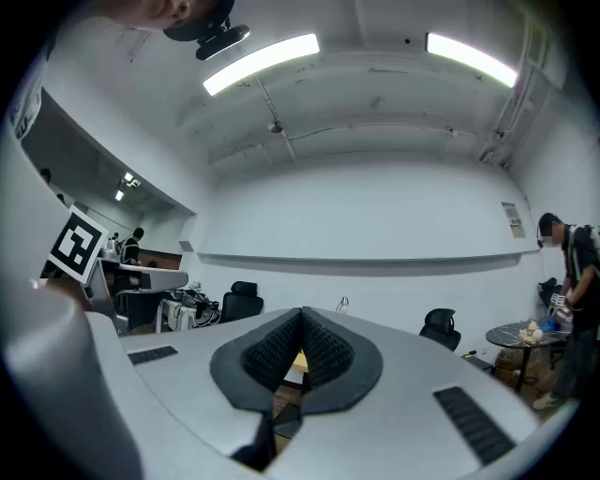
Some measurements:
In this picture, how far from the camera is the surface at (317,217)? That's 67.2 inches.
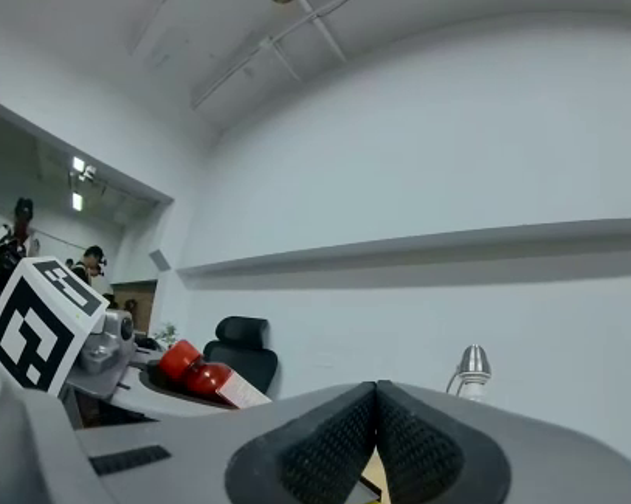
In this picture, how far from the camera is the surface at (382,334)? That's 35.5 inches.
